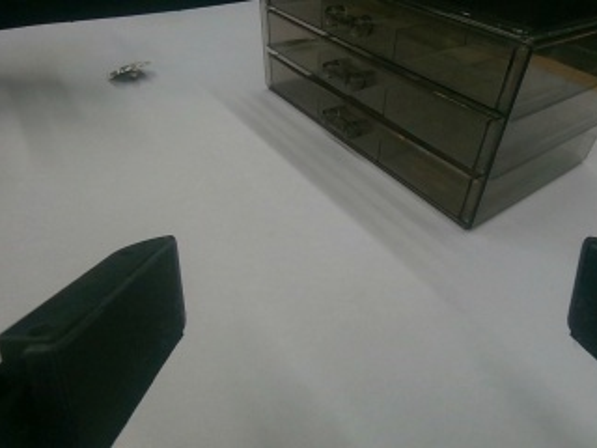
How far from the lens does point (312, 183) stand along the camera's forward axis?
0.862 ft

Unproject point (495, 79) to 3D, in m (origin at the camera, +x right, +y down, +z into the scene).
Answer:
(0.091, -0.067, 0.180)

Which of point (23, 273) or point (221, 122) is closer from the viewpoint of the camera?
point (23, 273)

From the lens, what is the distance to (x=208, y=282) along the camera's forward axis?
203 millimetres

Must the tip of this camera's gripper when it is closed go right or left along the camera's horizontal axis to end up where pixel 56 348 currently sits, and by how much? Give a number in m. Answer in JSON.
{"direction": "left", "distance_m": 0.049}

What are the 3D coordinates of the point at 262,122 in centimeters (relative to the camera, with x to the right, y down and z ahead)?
(-2.8, -8.1, 32.6)

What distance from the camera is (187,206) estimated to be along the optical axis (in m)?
0.248

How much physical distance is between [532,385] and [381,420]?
2.58 inches

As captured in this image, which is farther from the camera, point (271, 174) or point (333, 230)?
point (271, 174)

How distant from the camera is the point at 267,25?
1.088 ft

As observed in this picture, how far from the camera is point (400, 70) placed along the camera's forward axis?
0.226 meters

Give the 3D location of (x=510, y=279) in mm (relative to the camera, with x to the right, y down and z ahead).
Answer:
(109, 28, 200)

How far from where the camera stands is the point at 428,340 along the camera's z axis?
17.5cm

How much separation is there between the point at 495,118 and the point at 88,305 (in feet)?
0.609

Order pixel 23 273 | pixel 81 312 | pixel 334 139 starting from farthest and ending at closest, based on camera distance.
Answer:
pixel 334 139 > pixel 23 273 > pixel 81 312

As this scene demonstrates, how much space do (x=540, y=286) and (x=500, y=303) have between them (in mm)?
27

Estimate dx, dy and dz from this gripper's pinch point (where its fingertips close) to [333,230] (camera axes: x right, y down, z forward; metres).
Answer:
(0.002, -0.003, 0.119)

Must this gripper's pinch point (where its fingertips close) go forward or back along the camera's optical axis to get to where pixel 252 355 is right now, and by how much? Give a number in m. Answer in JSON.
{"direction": "forward", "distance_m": 0.061}

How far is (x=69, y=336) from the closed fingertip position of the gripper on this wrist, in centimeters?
7.3

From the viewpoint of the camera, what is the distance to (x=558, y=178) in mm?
268

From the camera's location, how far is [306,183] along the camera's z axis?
0.263 metres

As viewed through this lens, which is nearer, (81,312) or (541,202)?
(81,312)

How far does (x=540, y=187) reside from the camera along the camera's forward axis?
25.7 centimetres

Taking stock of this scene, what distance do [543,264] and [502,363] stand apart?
72mm

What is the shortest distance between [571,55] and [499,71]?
0.043 metres

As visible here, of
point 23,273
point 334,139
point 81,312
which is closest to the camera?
point 81,312

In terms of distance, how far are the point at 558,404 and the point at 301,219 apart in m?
0.152
